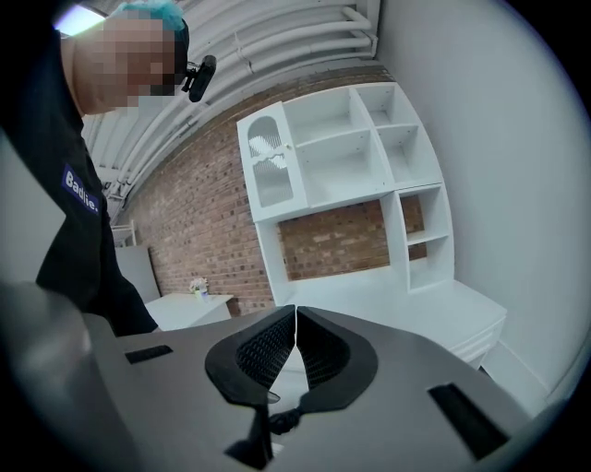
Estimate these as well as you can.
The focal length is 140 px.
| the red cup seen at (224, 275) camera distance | no red cup in this image |
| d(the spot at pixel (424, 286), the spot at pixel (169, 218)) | 2367 millimeters |
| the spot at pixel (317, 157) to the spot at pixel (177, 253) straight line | 1748 millimeters |
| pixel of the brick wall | (222, 221) |
